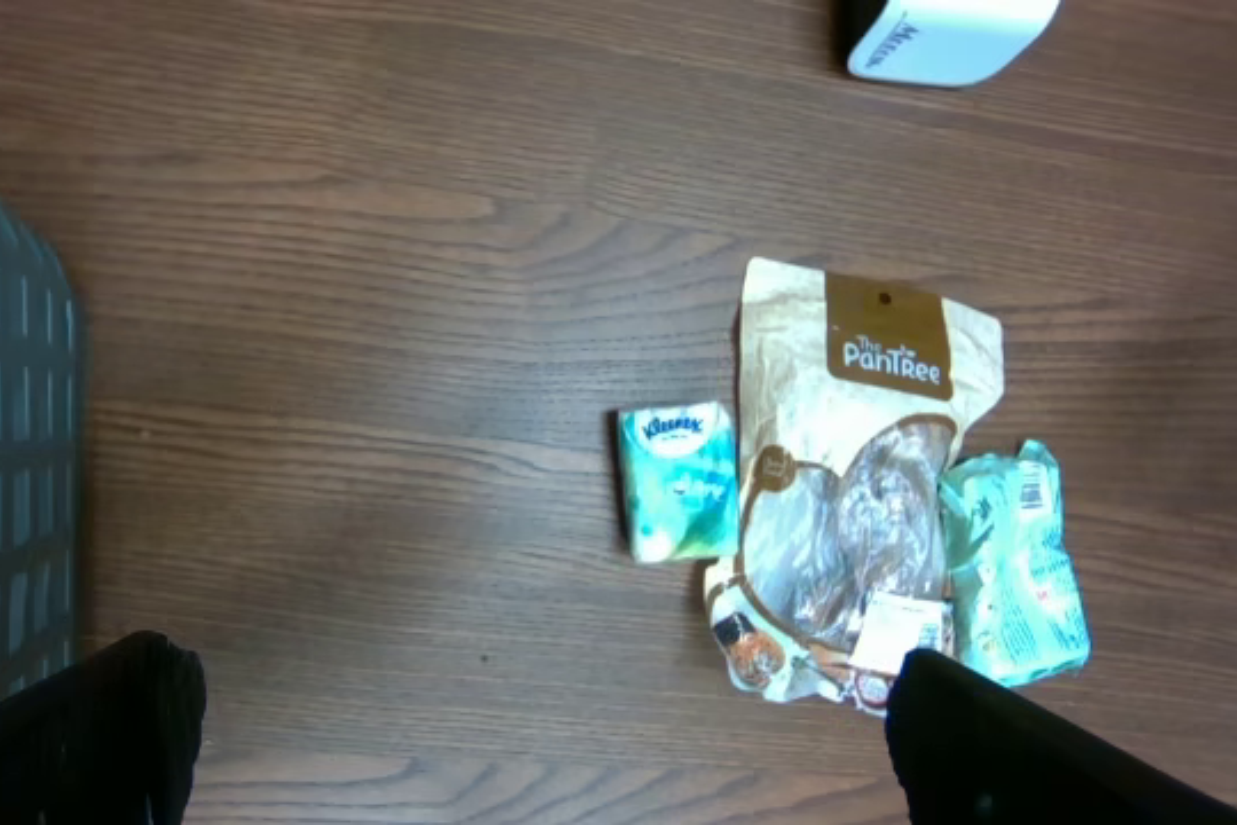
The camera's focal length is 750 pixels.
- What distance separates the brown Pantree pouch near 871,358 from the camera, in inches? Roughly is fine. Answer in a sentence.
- Along the camera's viewing axis, the brown Pantree pouch near 871,358 is 15 in out.
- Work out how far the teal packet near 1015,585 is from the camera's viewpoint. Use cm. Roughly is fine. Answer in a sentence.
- Relative to the camera, the teal packet near 1015,585 sits at a depth of 39 cm.
